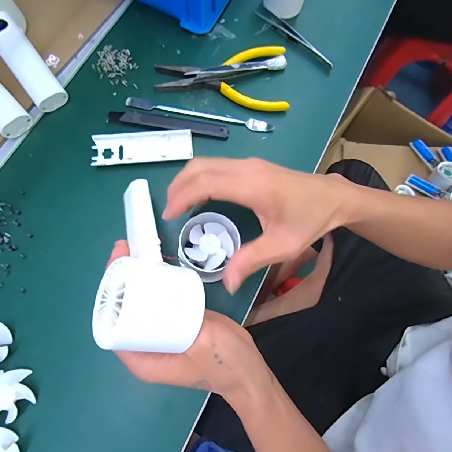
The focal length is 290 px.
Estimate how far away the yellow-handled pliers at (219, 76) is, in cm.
33.5
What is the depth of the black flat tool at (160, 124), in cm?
32.1
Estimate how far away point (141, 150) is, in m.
0.303
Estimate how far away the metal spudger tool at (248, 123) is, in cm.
32.7
